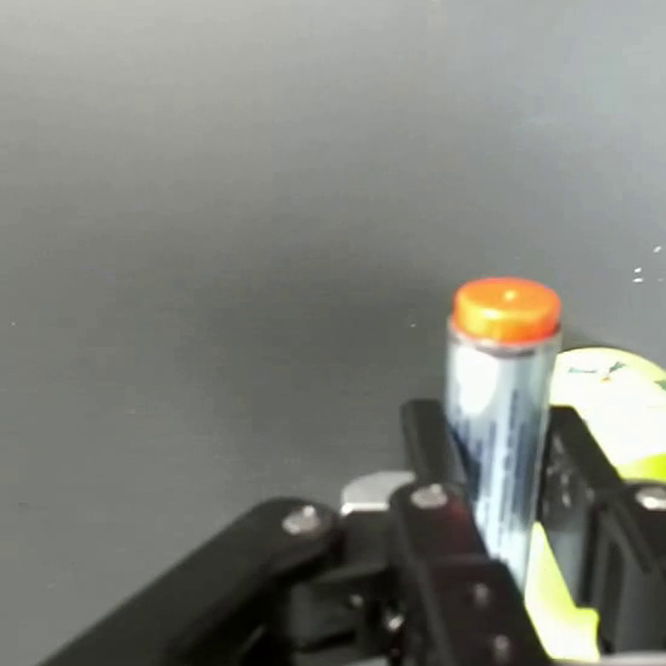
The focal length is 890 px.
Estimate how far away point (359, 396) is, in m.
0.348
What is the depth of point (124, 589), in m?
0.375
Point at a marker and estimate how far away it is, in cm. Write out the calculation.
Location: (505, 322)
Edges: (449, 423), (543, 436)
Size in the image = sqrt((543 - 449)^2 + (436 - 423)^2) = 95 px
Real size: about 1.7 cm
Depth = focal length * real size / size in the image = 890 * 1.7 / 95 = 15.9 cm
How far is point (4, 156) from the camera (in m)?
0.322
